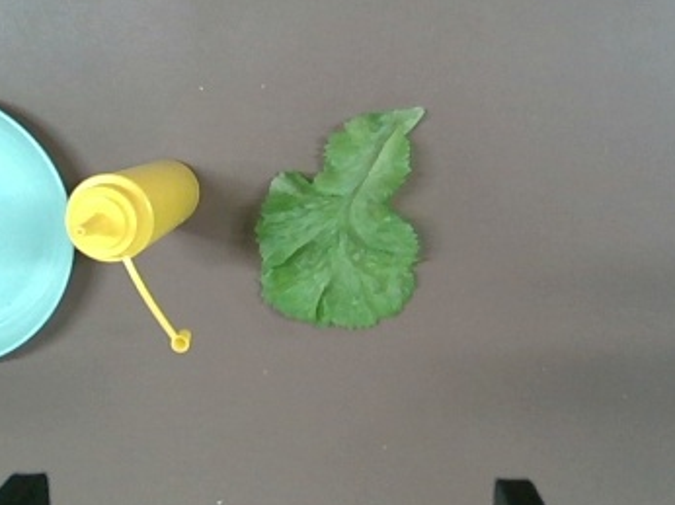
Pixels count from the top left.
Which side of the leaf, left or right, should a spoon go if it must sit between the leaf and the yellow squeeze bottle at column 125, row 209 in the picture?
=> left
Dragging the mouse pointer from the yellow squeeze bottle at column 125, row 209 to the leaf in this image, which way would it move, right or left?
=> right
